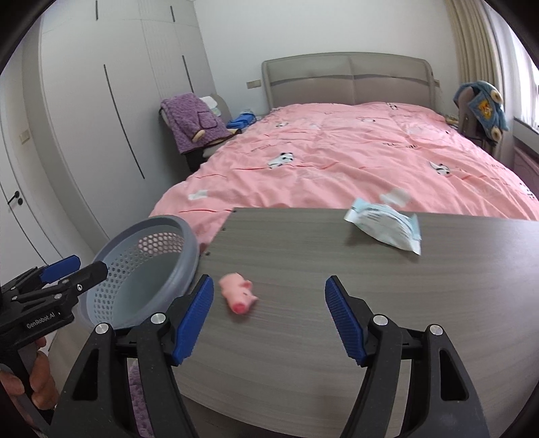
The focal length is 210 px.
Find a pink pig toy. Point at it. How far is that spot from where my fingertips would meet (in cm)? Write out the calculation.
Where the fingertips would meet: at (271, 282), depth ≈ 12.9 cm
Pink pig toy: at (238, 293), depth ≈ 20.3 cm
Forward = object depth - fingertip depth = 20.3 - 12.9 = 7.4 cm
Right of the fingertips ≈ -3.3 cm
Down from the fingertips ≈ 3.3 cm
Straight-line distance = √(forward² + right² + down²) = √(7.4² + (-3.3)² + 3.3²) = 8.7 cm
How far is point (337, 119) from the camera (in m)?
1.153
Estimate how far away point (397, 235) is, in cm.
22.8
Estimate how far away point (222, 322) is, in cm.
21.0
